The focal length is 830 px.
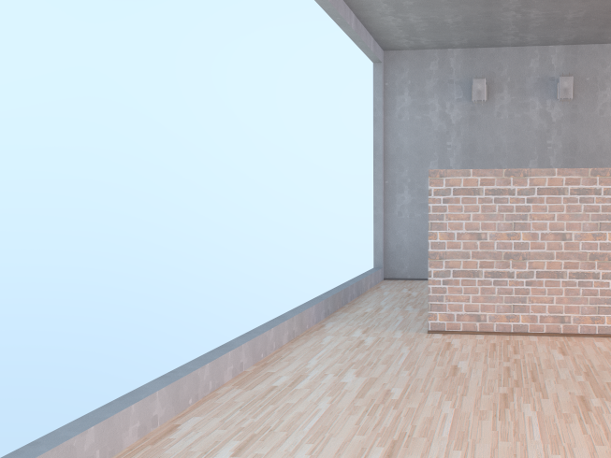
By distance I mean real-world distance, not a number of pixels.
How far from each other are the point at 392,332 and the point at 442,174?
1.07 meters

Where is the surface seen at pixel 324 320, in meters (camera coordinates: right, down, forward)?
(0.14, 0.66, 5.99)

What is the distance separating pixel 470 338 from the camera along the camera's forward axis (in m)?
5.07

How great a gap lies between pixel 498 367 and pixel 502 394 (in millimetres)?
606

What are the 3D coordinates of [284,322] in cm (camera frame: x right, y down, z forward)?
(-12, 56, 498)

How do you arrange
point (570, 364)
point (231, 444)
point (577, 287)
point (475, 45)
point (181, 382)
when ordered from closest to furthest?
1. point (231, 444)
2. point (181, 382)
3. point (570, 364)
4. point (577, 287)
5. point (475, 45)

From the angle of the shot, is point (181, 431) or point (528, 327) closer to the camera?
point (181, 431)

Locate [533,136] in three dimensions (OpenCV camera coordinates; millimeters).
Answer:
(2401, -971, 8628)

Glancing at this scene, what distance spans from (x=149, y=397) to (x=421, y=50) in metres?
6.57

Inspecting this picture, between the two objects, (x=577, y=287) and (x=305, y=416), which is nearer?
(x=305, y=416)

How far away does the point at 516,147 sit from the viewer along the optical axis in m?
8.68

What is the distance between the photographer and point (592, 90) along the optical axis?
8.47 metres

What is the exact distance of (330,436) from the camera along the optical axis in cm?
298

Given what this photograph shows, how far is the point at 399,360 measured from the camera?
441 centimetres

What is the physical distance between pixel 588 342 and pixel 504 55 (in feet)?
15.0

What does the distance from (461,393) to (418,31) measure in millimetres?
5048

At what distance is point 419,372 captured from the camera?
13.4ft

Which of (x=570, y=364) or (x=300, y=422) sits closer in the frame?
(x=300, y=422)

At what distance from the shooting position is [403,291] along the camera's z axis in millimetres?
7871

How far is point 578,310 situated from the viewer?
5.08 m

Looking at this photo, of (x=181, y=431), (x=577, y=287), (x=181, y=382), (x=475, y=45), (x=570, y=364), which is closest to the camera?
(x=181, y=431)

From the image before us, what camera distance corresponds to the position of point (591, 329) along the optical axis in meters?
5.07

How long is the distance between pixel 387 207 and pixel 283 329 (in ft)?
14.0
